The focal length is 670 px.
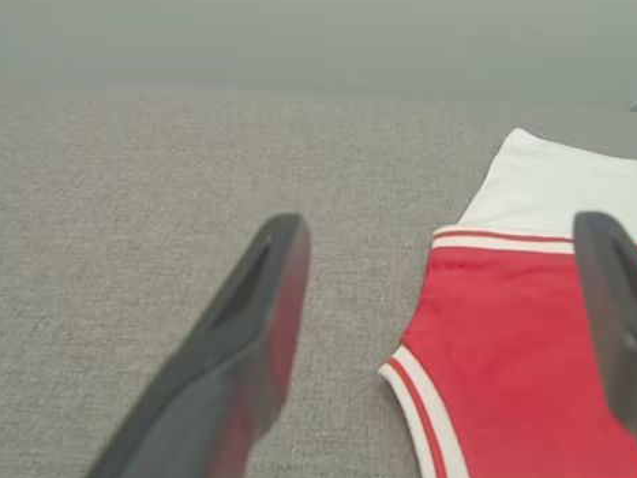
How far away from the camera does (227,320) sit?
0.285ft

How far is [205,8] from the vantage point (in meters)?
0.730

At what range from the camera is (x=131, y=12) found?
746mm

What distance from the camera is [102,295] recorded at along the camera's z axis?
0.291m

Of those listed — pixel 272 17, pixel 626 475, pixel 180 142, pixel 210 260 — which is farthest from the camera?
pixel 272 17

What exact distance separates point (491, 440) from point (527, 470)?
0.048ft

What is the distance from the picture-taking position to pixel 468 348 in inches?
9.77

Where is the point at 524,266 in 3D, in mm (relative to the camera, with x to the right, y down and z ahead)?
(89, 12, 279)

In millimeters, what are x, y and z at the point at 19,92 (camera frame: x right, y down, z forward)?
(-194, -98, 476)

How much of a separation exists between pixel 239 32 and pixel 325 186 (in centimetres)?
44.8

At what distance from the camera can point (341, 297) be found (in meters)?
0.281

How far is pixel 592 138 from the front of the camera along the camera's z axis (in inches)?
15.40

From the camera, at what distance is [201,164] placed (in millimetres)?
373

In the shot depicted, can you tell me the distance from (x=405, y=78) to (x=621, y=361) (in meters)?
0.702

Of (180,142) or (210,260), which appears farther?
(180,142)

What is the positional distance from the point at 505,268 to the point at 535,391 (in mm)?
64

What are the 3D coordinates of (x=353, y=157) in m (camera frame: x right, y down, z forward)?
(0.021, -0.046, 0.377)

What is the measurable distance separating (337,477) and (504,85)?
611 mm

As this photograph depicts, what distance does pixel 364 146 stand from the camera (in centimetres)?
38.9

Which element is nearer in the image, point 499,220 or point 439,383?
point 439,383

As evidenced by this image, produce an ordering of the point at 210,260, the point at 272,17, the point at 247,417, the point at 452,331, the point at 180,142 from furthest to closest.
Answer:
the point at 272,17, the point at 180,142, the point at 210,260, the point at 452,331, the point at 247,417

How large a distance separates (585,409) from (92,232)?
0.228 meters

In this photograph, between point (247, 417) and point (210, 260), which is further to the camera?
point (210, 260)
